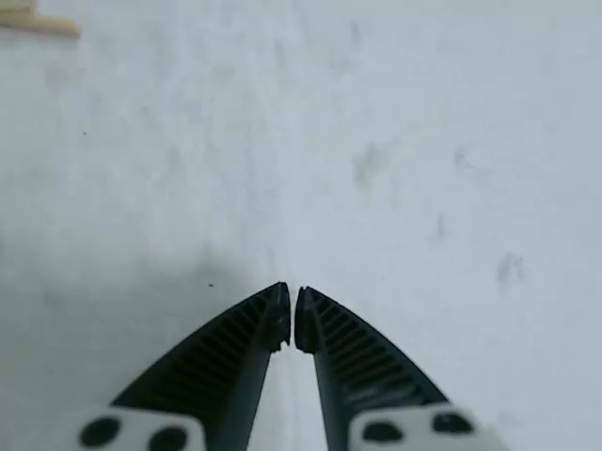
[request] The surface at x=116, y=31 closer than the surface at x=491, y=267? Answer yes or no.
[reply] Yes.
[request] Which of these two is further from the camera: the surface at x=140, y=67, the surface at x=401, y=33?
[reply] surface at x=401, y=33
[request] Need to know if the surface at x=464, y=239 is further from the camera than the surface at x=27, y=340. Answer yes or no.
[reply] Yes.
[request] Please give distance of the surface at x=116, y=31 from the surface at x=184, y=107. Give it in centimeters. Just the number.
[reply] 3.6
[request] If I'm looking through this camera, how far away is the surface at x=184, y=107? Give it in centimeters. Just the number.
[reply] 16.4
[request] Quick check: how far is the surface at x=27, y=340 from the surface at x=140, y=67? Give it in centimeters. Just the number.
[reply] 10.3
